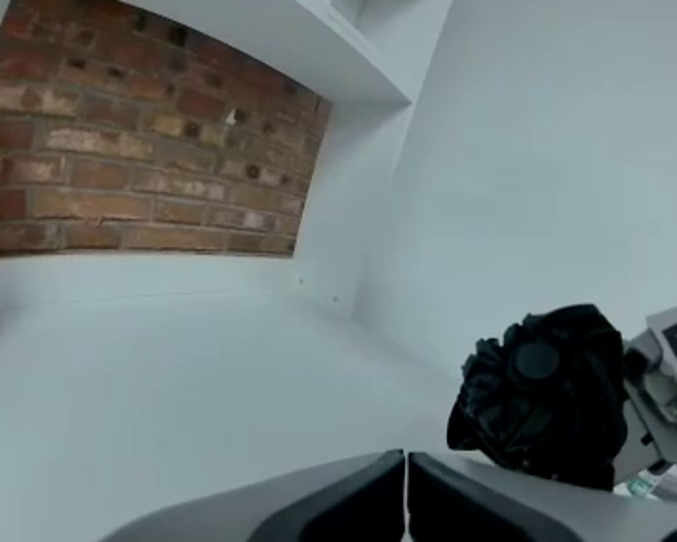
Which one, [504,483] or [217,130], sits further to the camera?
[217,130]

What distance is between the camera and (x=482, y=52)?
0.758m

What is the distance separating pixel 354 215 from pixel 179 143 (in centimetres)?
42.1

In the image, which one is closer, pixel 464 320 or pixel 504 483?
pixel 504 483

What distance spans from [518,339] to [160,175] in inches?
27.92

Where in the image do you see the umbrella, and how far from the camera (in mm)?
(539, 390), 97 mm

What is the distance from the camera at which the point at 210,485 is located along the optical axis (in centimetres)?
21.4

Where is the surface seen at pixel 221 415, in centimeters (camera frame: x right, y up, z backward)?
(-14.2, -16.2, -30.7)

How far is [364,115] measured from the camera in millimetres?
661

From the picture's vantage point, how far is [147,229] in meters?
0.603

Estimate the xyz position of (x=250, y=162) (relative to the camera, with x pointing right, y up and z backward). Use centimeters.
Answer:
(-22.9, 27.6, -73.2)

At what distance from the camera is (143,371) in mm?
342

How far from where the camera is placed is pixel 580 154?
1.919 ft

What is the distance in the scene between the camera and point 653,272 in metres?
0.461

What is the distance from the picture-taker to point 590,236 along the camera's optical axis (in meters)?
0.572

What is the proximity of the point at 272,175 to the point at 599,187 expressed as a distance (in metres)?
0.878

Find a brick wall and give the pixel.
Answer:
(130, 139)

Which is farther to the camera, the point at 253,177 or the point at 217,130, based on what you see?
the point at 253,177

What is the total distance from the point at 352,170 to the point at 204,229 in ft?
1.256
